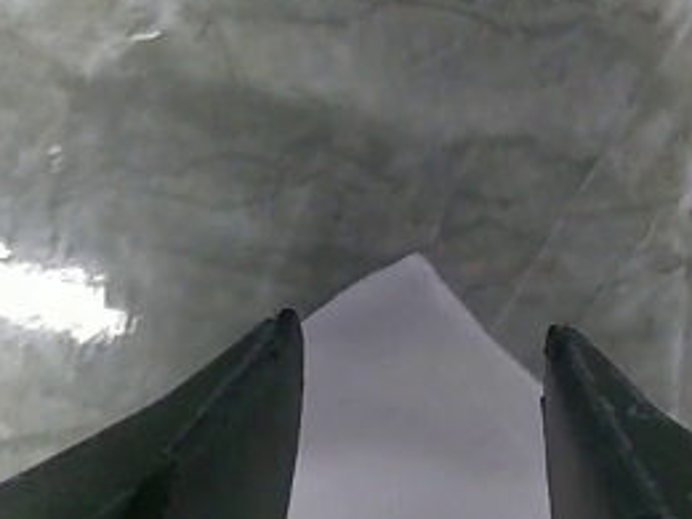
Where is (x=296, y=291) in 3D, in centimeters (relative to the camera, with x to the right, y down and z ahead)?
(-0.7, 0.5, 16.5)

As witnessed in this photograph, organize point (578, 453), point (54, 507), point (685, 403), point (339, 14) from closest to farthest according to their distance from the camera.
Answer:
point (54, 507) < point (578, 453) < point (339, 14) < point (685, 403)

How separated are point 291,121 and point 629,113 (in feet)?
0.17

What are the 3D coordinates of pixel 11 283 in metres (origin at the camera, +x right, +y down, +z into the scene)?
(-0.049, 0.003, 0.161)

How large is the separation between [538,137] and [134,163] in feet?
0.20

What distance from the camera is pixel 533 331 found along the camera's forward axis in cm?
17.0

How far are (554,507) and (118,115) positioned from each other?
82 millimetres

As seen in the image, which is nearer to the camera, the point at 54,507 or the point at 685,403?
the point at 54,507

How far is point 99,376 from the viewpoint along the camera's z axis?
167 mm

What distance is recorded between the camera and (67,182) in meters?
0.16

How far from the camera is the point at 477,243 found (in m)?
0.16

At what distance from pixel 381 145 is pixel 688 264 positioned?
0.180ft

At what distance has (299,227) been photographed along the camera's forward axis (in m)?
0.16

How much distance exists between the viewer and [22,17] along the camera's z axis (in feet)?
0.49

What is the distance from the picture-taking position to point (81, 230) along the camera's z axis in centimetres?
15.9

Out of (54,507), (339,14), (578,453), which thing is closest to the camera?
(54,507)

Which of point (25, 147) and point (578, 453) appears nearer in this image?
point (578, 453)

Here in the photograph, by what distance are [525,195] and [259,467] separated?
0.211 feet

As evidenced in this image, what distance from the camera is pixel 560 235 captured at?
16.5cm

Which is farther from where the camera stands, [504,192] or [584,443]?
[504,192]

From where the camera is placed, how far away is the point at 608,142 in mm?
160

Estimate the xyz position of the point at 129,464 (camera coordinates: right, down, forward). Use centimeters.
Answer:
(-1.9, 1.8, 9.5)
